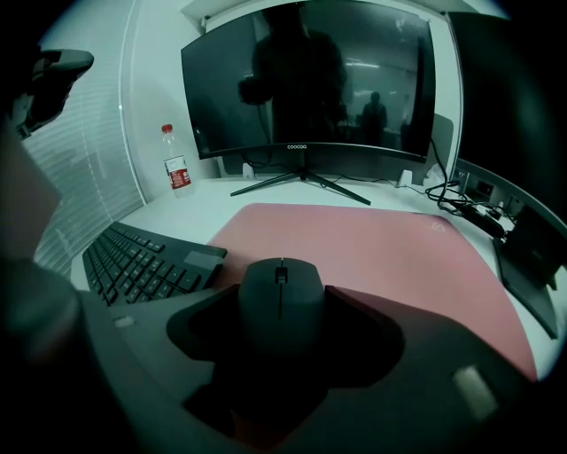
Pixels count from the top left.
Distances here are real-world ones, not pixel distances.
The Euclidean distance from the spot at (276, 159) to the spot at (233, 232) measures 30.3 cm.
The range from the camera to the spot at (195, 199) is 34.1 cm.
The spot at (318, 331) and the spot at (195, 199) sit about 41.1 cm from each other.
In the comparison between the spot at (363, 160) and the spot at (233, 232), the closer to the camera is the spot at (233, 232).
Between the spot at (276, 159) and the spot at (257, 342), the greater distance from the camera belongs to the spot at (276, 159).
